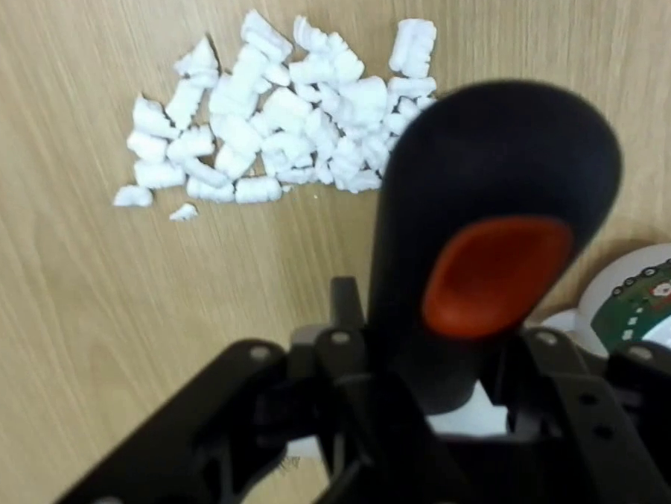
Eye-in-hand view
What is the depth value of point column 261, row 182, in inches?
approximately 13.9 inches

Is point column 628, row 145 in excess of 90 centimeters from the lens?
no

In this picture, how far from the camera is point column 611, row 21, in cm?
approximately 32.7 centimeters

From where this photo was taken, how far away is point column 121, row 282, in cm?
approximately 38.6 centimeters

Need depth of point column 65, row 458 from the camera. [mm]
approximately 467 millimeters

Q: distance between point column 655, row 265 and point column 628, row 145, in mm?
approximately 81 millimeters

